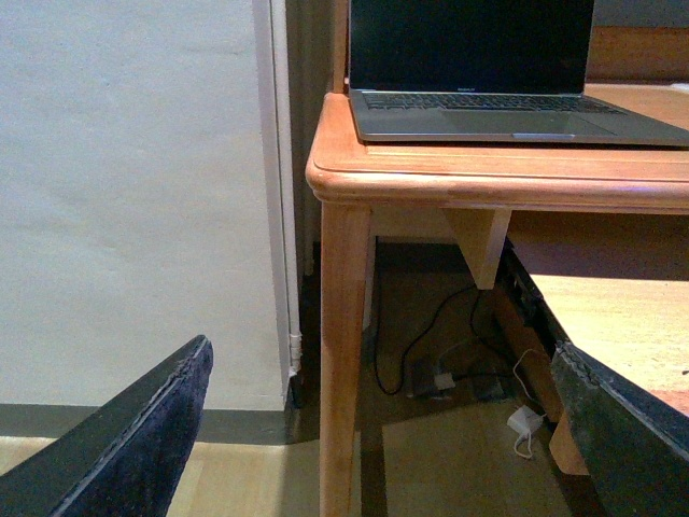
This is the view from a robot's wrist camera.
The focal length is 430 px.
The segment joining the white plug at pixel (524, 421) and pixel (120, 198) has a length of 0.96m.
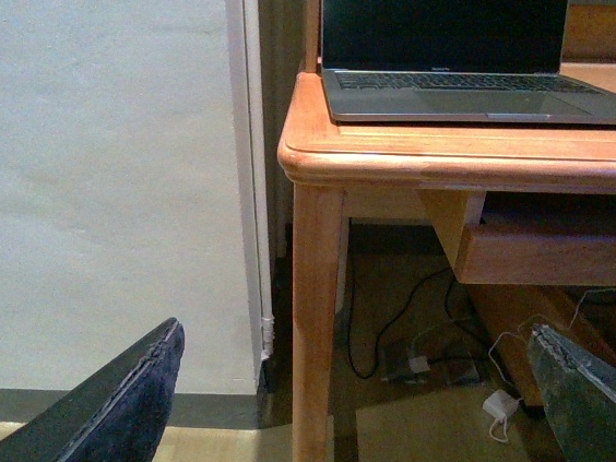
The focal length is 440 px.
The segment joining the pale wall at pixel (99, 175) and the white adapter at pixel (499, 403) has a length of 0.95m.
